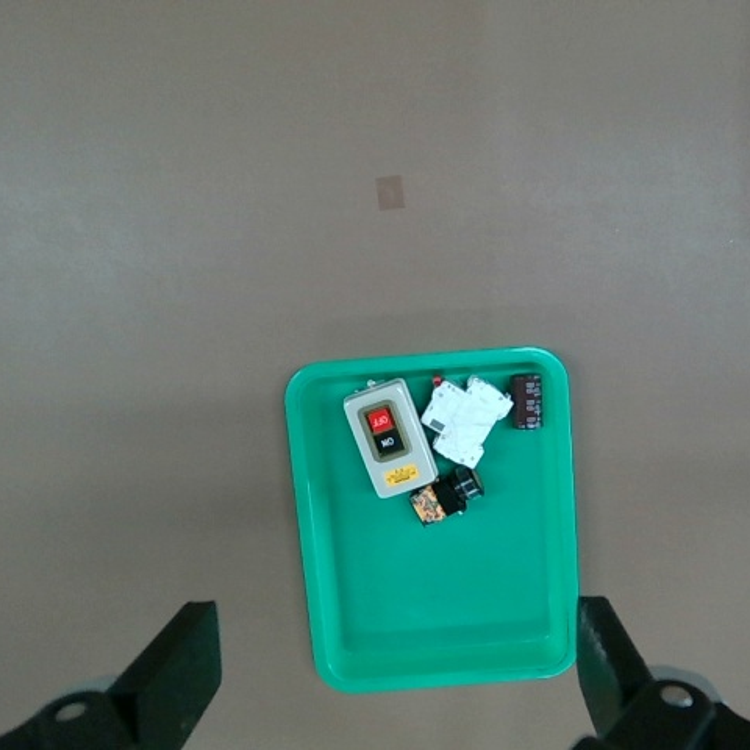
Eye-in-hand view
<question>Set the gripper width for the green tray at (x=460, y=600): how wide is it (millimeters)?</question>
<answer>Roughly 266 millimeters.</answer>
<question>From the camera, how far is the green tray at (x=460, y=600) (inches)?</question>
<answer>It's about 24.3 inches away.</answer>
